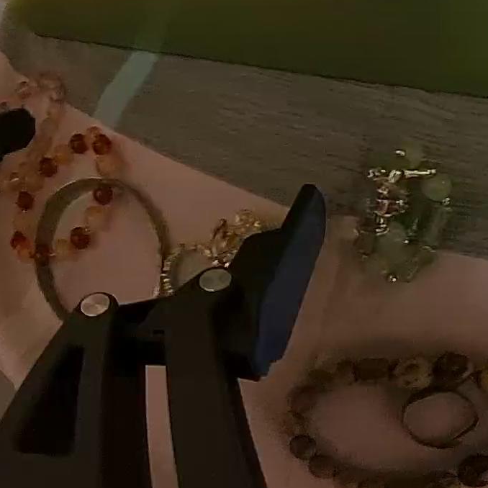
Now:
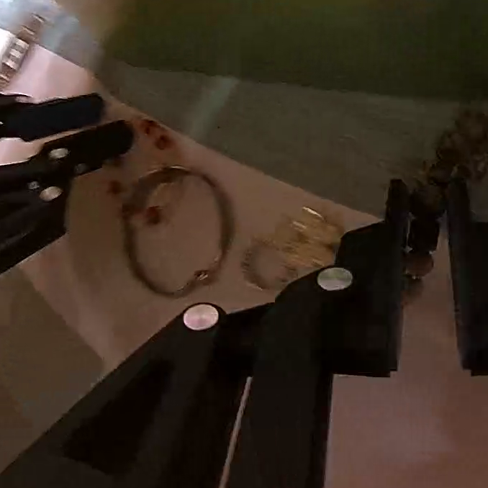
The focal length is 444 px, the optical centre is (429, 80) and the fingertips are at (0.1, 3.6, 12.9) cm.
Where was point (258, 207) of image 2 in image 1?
[187, 208]
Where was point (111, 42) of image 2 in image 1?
[20, 7]
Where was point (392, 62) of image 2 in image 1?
[342, 38]
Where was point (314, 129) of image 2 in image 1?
[251, 117]
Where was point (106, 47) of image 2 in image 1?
[14, 13]
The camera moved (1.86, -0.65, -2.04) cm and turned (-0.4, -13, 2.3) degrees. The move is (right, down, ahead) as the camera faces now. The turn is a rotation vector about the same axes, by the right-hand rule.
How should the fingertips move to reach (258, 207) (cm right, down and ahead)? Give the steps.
Same point in image 1: (187, 208)
Lens distortion: too large to triangulate
Depth by eye: about 15.8 cm
Right of the camera: about -6.6 cm
Down from the camera: about 4.9 cm
From the fingertips = (right, down, depth) - fingertips = (-6.6, 4.9, 15.8) - (0.1, 3.6, 12.9) = (-6.7, 1.3, 2.9) cm
Between the fingers? no
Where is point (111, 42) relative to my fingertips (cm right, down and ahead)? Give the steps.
Same point in image 1: (20, 7)
Lens distortion: too large to triangulate
Depth by eye: about 19.0 cm
Right of the camera: about -16.8 cm
Down from the camera: about -2.0 cm
From the fingertips = (right, down, depth) - fingertips = (-16.8, -2.0, 19.0) - (0.1, 3.6, 12.9) = (-16.9, -5.6, 6.1) cm
Between the fingers? no
